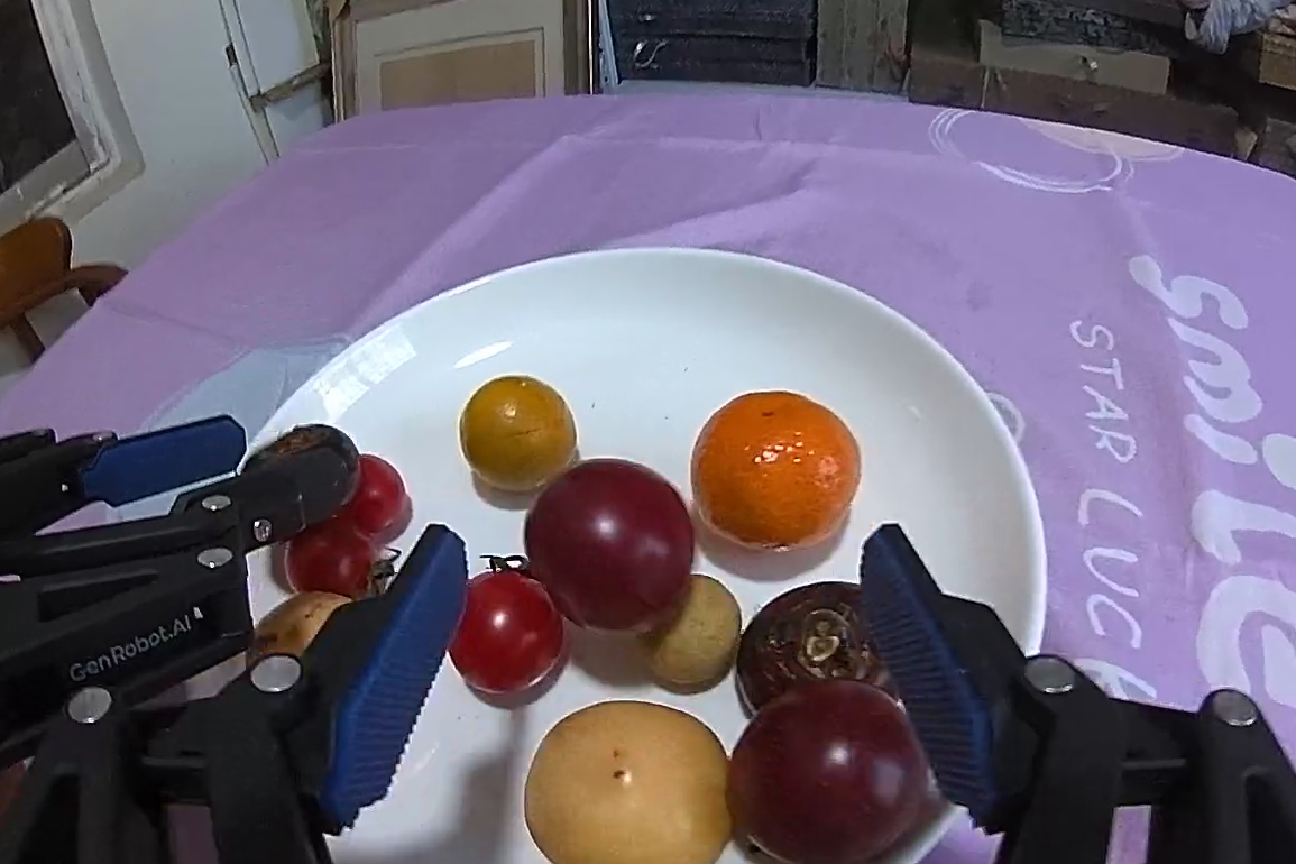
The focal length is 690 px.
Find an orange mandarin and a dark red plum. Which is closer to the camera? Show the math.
Orange mandarin: at (775, 467), depth ≈ 17.6 cm
Dark red plum: at (610, 543), depth ≈ 13.8 cm
Depths: 13.8 < 17.6
Answer: dark red plum
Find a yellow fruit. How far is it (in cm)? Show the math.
Position in the image: (516, 433)
Opposite edges: (464, 459), (570, 410)
Size in the image = √((570 - 464)² + (459 - 410)²) = 117 px
Actual size ≈ 3.8 cm
Distance from the camera = focal length · actual size / size in the image = 690 · 3.8 / 117 = 22.4 cm
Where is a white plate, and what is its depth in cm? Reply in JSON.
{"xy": [897, 342], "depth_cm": 22.7}
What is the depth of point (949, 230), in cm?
34.1
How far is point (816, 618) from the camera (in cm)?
15.5
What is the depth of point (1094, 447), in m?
0.220
